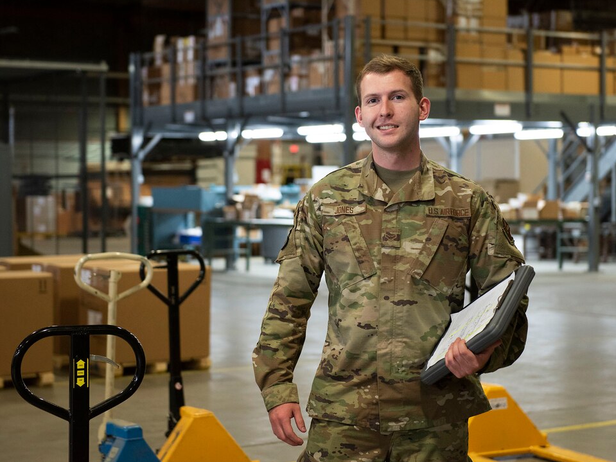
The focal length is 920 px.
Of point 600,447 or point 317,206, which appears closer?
point 317,206

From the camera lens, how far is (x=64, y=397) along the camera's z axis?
6515 millimetres

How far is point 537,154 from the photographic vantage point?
87.4 ft

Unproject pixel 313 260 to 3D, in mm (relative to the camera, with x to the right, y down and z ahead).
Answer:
(14, 82, 2547)

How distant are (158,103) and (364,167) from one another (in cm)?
1671

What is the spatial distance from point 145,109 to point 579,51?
861cm

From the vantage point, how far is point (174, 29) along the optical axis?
29092mm

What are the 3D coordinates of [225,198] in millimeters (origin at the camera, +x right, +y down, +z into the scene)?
(-1639, -648, 18109)

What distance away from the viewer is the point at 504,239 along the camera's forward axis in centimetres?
250

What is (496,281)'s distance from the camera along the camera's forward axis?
2.46 meters

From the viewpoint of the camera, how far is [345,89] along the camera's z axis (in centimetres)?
1365

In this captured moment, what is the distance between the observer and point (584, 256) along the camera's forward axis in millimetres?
20127

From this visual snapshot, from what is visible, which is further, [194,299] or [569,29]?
[569,29]

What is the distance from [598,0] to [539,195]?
345 inches

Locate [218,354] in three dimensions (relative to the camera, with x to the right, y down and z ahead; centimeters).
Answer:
(-82, 113, 841)

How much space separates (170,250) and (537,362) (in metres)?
4.12

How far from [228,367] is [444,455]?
17.9 ft

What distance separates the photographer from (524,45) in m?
15.6

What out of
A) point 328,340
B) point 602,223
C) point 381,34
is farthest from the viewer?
point 602,223

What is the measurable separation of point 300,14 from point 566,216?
240 inches

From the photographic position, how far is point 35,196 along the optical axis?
1573cm

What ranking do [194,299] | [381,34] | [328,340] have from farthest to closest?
[381,34]
[194,299]
[328,340]

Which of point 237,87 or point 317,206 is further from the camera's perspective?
point 237,87
